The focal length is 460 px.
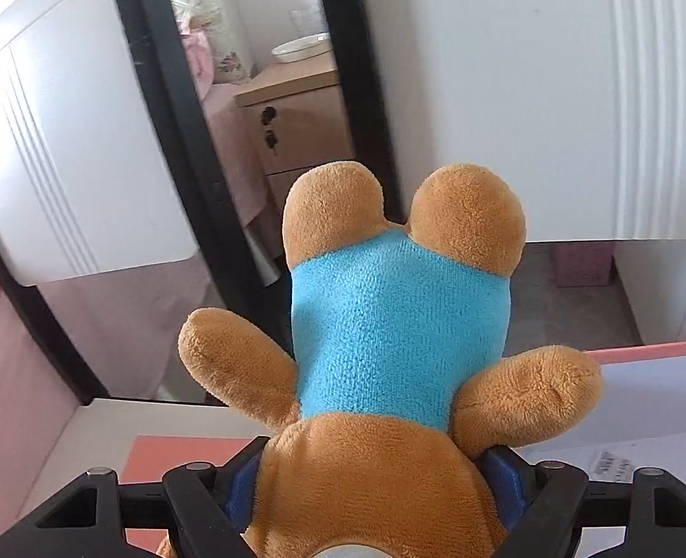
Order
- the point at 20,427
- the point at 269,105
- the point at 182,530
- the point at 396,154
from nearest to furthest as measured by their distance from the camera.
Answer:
the point at 182,530, the point at 396,154, the point at 20,427, the point at 269,105

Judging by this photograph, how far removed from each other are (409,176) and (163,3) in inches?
7.96

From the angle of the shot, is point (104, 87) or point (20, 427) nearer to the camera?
point (104, 87)

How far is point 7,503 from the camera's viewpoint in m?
0.380

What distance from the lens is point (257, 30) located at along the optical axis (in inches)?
39.63

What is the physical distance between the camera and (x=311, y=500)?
99mm

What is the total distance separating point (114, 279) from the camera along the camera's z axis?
23.82 inches

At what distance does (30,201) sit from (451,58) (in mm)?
374

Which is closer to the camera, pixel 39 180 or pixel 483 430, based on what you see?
pixel 483 430

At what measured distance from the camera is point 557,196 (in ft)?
0.784

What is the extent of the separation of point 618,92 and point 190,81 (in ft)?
0.861

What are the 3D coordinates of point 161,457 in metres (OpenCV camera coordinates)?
(-0.177, 0.165, 0.388)

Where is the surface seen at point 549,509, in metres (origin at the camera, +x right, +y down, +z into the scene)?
(0.036, 0.040, 0.067)

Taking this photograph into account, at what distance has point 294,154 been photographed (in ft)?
2.547

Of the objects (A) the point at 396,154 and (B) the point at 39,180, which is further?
(B) the point at 39,180

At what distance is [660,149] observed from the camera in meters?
0.205

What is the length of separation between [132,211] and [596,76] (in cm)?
32.9

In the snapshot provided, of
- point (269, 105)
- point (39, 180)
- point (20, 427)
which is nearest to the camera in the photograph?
point (39, 180)

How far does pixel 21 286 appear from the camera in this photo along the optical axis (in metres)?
0.434

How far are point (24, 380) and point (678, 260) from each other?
88.4cm

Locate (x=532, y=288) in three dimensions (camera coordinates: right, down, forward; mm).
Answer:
(450, 16, 1022)

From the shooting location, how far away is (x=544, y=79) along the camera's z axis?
0.674 feet

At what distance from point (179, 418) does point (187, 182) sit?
28.4 cm
